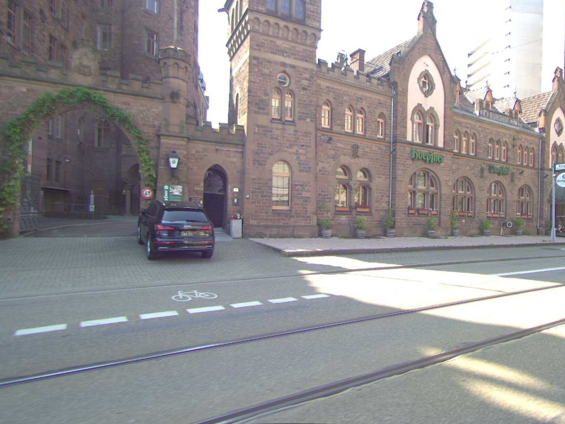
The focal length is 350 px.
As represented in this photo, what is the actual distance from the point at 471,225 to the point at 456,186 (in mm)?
2996

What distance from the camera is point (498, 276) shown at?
8.88 m

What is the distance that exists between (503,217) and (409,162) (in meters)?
11.4

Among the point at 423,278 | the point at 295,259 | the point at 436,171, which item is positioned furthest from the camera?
the point at 436,171

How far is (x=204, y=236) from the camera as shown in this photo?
10030 millimetres

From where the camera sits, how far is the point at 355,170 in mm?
18714

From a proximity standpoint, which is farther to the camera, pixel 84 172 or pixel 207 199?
pixel 84 172

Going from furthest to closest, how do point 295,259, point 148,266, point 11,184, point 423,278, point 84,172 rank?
point 84,172
point 11,184
point 295,259
point 148,266
point 423,278

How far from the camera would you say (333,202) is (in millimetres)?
18384

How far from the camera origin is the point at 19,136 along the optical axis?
1270cm

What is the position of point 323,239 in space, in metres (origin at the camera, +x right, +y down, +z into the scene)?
(1.81, 1.18, 15.31)

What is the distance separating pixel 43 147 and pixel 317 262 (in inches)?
824

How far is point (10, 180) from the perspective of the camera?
1252 cm

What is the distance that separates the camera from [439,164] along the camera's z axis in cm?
2147

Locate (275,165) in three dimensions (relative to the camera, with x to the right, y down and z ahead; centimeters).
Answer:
(-36, -248, 1942)

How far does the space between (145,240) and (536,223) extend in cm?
3066

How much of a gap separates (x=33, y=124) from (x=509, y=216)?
29785 millimetres

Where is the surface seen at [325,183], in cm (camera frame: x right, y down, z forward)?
(220, -138, 1773)

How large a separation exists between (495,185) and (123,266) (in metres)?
26.4

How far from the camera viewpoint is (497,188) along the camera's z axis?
1027 inches

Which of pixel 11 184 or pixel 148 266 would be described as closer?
pixel 148 266

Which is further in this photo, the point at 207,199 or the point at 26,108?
the point at 207,199

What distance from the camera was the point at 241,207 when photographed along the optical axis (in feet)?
50.8
